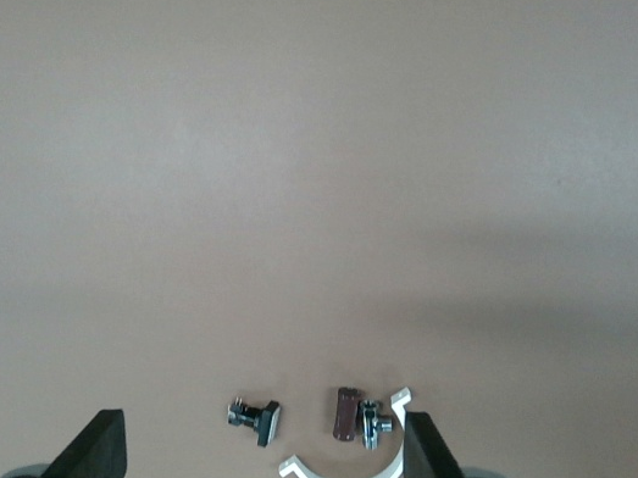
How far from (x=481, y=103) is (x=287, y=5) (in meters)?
0.252

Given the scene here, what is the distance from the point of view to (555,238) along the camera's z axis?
0.570 m

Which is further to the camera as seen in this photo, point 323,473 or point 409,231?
point 323,473

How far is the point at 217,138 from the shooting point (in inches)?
22.85

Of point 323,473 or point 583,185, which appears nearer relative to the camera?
point 583,185

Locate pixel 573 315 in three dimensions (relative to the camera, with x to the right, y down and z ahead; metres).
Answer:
(0.306, 0.092, 0.578)

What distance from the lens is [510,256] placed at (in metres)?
0.575

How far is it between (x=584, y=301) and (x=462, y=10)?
36.9 cm

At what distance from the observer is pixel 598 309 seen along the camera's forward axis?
576 millimetres

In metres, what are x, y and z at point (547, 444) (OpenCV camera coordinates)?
(0.287, 0.260, 0.596)

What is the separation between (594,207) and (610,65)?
0.519 feet

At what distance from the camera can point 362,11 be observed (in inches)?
21.93

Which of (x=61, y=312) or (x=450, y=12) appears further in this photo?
(x=61, y=312)

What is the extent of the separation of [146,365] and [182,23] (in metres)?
0.436

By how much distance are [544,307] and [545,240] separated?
0.081 metres

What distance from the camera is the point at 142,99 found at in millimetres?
580

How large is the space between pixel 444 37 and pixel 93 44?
0.422 metres

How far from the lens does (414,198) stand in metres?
0.575

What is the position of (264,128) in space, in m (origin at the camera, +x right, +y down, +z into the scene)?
(-0.067, -0.133, 0.576)

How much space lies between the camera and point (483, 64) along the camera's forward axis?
0.556 meters

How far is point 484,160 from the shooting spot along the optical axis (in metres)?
0.566
